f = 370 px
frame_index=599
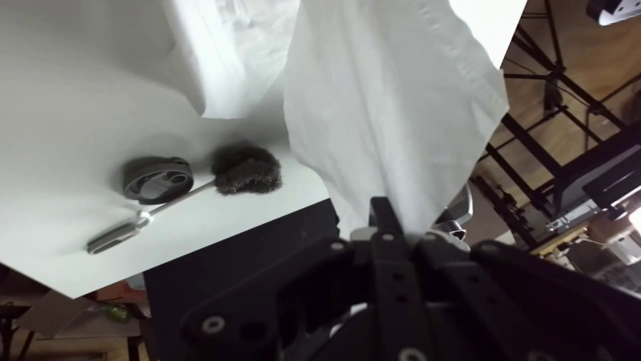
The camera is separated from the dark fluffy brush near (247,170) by 19.5 in.
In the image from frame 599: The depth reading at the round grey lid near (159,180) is 18.9 in.
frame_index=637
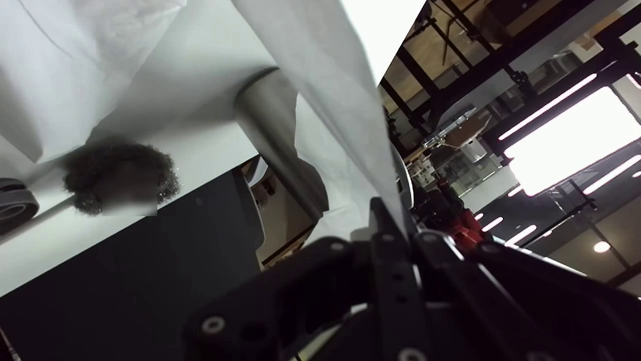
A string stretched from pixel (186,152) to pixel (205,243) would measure 11.6 in.
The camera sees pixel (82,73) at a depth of 10.6 in.
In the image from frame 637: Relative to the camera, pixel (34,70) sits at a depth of 7.8 in.
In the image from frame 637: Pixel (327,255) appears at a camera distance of 4.5 in.
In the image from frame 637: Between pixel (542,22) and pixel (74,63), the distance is 59.7 in.
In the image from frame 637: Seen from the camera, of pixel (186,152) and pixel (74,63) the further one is pixel (186,152).
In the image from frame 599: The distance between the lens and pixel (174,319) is 28.4 in.
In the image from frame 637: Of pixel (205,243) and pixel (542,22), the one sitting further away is pixel (542,22).
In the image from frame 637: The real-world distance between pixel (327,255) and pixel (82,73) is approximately 10.0 in.
